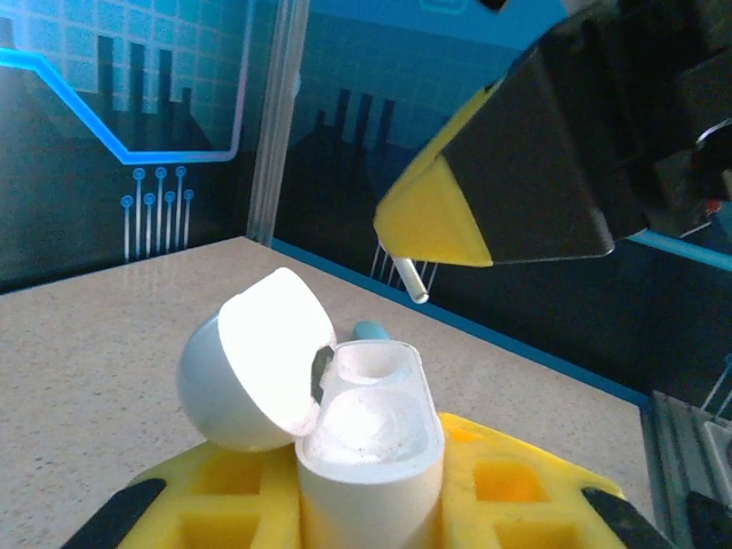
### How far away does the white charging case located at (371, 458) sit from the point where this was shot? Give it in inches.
approximately 2.3 inches

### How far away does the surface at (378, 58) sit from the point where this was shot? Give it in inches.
approximately 28.2 inches

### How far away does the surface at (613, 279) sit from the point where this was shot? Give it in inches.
approximately 25.0 inches

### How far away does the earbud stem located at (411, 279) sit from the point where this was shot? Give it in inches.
approximately 6.1 inches

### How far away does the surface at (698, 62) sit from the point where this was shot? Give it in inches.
approximately 4.0 inches

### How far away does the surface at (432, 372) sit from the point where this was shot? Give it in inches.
approximately 22.1 inches

